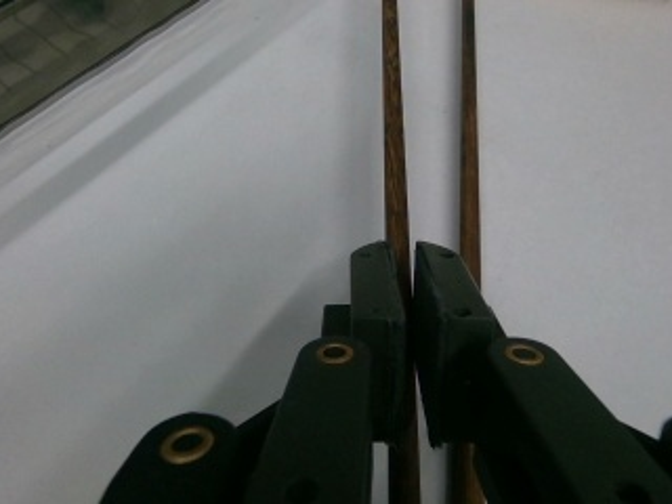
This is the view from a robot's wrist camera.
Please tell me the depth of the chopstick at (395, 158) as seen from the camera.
0.138 m
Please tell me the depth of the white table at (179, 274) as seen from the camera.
0.130 m
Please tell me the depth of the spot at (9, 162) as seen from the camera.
0.143 m
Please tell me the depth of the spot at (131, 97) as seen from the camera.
0.155 m
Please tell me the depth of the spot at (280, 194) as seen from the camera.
0.142 m
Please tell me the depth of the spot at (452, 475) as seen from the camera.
0.085 m
